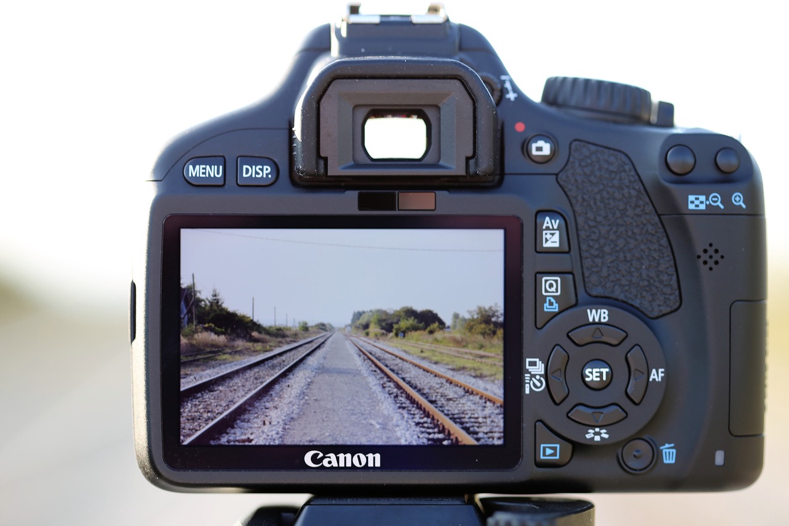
What is the distance between the camera and the black camera body (inches)?
=> approximately 7.3 inches
Report the depth value at the mode dial @ column 599, row 98. I need it in inches.
=> approximately 7.7 inches
Estimate the black camera body's real width, not how big it looks in the image. I need it in inches.
=> approximately 4.8 inches
Compute the real length of the mode dial @ column 599, row 98. I need it in inches.
=> approximately 0.9 inches
What's the as-the-crow-flies distance from the black camera body @ column 448, row 286 to the mode dial @ column 599, row 98 (inches)?
=> approximately 2.0 inches
